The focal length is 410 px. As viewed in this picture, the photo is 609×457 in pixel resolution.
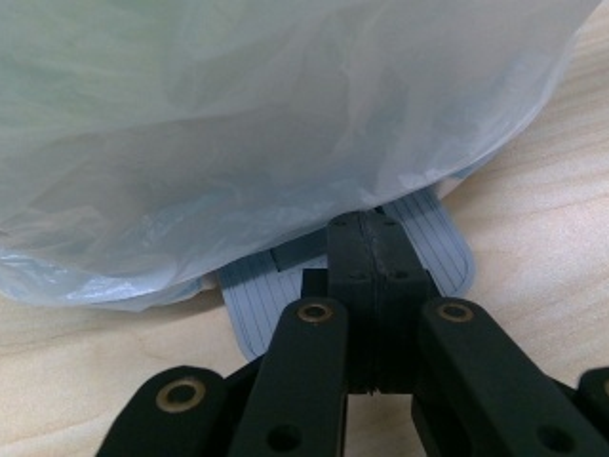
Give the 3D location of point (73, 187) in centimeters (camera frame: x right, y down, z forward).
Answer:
(-4.0, -0.7, 7.4)

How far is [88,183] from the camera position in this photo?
7.4 centimetres

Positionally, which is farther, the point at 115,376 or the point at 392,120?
the point at 115,376

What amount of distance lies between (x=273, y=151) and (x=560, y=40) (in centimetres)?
6.4

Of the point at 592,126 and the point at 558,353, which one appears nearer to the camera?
the point at 558,353

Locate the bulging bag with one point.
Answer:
(210, 122)

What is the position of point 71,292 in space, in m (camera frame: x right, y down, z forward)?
(-0.057, 0.016, 0.103)

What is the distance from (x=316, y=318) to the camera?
0.228ft

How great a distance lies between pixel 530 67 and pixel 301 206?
0.192ft

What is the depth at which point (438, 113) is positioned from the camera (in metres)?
0.088

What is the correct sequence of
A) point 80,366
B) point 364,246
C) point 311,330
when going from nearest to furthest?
point 311,330 < point 364,246 < point 80,366

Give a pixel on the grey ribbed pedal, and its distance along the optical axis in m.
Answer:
(442,250), 0.116 m

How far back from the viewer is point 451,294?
0.102 metres

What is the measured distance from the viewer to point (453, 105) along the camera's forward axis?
0.087 m

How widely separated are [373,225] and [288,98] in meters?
0.039

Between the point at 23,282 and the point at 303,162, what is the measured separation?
0.073 m

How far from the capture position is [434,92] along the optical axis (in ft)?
0.271

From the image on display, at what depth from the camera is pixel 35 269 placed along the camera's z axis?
0.319ft

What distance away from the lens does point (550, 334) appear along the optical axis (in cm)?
10.5
